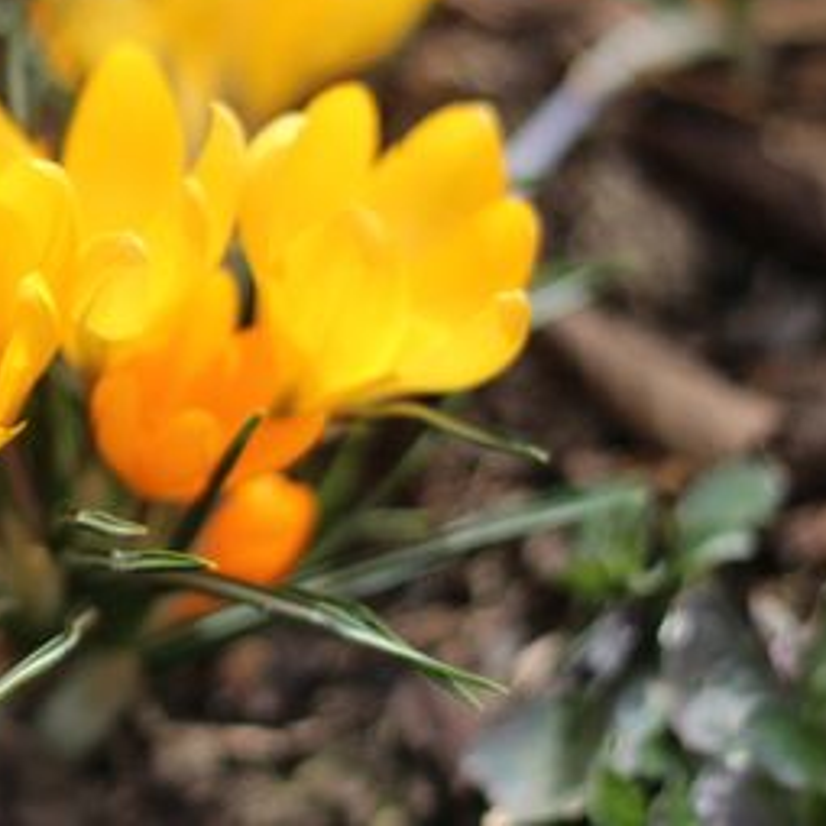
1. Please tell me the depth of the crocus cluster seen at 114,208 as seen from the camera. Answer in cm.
33.1 centimetres, roughly.
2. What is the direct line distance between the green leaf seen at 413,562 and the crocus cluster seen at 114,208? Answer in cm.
It comes to 6.2 centimetres.
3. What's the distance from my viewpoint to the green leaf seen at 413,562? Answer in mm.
Estimated at 359 millimetres.
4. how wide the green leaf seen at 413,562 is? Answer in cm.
Probably around 0.3 centimetres.
